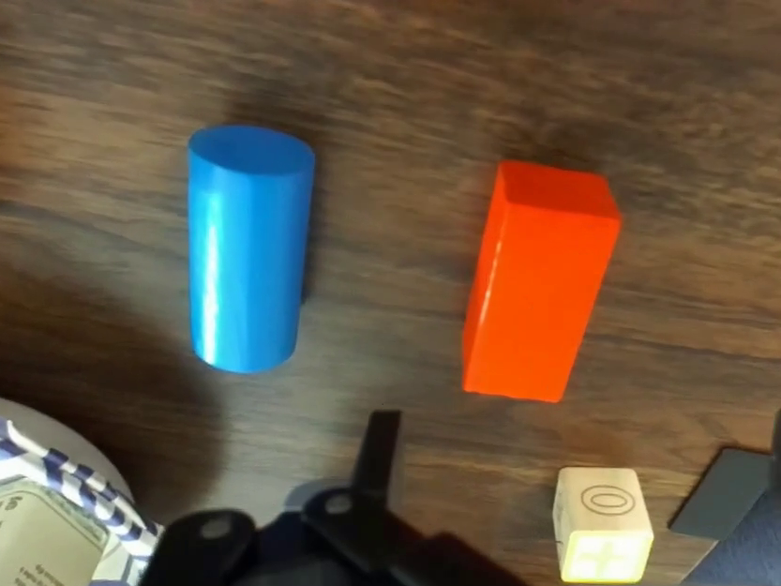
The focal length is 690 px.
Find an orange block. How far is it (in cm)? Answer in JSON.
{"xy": [552, 228], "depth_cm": 16.3}
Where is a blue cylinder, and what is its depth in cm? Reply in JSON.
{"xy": [252, 165], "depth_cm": 16.1}
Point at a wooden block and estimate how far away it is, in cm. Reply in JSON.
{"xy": [602, 518], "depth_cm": 24.0}
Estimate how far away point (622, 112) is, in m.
0.179
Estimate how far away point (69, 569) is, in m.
0.246
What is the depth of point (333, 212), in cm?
19.5
